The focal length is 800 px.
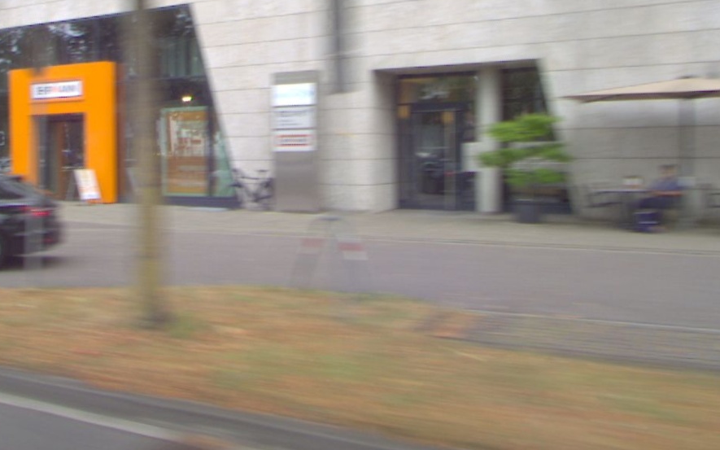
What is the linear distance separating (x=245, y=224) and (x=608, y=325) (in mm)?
10813

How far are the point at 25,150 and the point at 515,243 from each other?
53.8 feet

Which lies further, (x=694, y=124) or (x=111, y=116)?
(x=111, y=116)

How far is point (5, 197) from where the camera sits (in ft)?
36.6

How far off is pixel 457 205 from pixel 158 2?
1767 centimetres

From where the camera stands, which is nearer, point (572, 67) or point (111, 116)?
point (572, 67)

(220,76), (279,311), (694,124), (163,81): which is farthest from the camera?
(220,76)

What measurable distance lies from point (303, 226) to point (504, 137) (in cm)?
457

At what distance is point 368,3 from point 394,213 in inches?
197

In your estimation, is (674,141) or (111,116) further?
(111,116)

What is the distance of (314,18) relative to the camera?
2011 centimetres

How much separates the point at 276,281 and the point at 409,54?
31.9 ft

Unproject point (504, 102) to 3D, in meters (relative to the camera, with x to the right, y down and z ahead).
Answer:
(3.46, -2.90, 20.17)

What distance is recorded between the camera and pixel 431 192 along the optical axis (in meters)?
24.4

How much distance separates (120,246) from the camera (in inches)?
566

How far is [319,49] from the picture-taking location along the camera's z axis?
20.1 m

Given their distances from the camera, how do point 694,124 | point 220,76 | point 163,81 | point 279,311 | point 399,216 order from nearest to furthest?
point 163,81
point 279,311
point 694,124
point 399,216
point 220,76

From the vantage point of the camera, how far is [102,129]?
74.3ft

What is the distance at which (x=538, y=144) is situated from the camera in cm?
1981

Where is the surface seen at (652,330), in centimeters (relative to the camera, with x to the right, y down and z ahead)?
(272, 95, 819)

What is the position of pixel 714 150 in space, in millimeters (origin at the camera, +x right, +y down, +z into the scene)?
(6868, -1457, 16949)

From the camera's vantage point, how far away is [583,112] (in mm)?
17825

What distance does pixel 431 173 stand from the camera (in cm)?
2439
